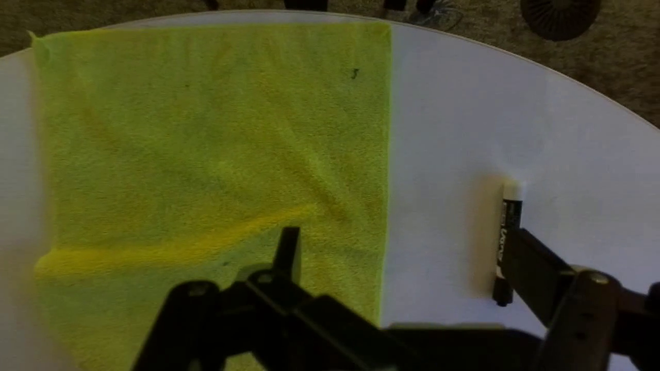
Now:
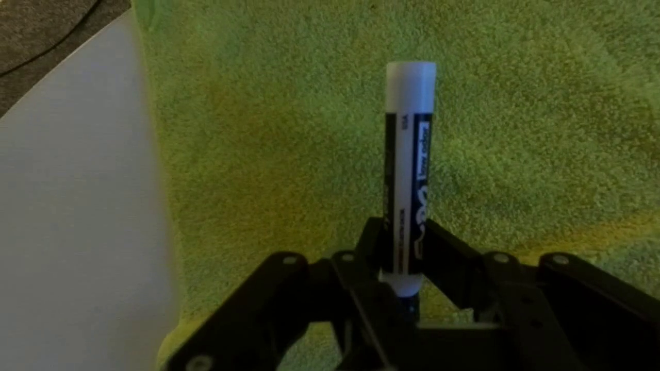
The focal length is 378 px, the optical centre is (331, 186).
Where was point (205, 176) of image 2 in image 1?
[76, 164]
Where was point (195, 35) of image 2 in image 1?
[76, 78]
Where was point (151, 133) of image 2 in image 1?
[39, 132]
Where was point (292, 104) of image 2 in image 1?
[136, 129]
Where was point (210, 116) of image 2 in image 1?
[83, 128]
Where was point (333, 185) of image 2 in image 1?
[156, 178]
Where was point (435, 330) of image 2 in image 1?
on the gripper
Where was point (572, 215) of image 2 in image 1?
[271, 204]
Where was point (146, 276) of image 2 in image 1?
[27, 222]
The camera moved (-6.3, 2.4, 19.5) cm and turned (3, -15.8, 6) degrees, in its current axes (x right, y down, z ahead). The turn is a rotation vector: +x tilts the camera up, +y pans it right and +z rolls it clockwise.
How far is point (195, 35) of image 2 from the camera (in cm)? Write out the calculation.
Match in image 1: (76, 78)
Lens distortion: small
Corrected for the turn = (76, 78) rotated by (-3, 15.8, -6) degrees = (201, 130)
Parallax in y = 130 - 35 = 95 px
Pixels from centre = 130 - 186 = -56 px
Depth = (focal length * move down - pixels from centre * move ahead) / parallax = (378 * 2.4 - (-56) * 19.5) / 95 = (907.2 - (-1092)) / 95 = 1999.2 / 95 = 21.0 cm
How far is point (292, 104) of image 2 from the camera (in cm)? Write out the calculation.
Match in image 1: (136, 129)
Lens distortion: small
Corrected for the turn = (136, 129) rotated by (-3, 15.8, -6) degrees = (251, 167)
Parallax in y = 167 - 104 = 63 px
Pixels from centre = 167 - 186 = -19 px
Depth = (focal length * move down - pixels from centre * move ahead) / parallax = (378 * 2.4 - (-19) * 19.5) / 63 = (907.2 - (-370.5)) / 63 = 1277.7 / 63 = 20.3 cm
